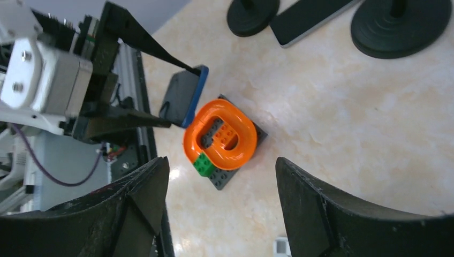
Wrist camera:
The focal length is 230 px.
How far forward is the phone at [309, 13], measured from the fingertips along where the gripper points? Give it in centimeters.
31.8 cm

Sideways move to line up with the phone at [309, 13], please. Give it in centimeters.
14.4 cm right

